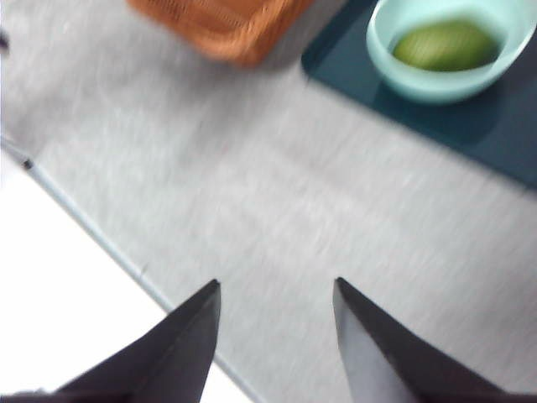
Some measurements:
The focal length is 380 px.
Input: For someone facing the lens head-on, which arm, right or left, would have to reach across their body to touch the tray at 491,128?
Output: right
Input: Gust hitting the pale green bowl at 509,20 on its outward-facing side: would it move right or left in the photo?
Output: left
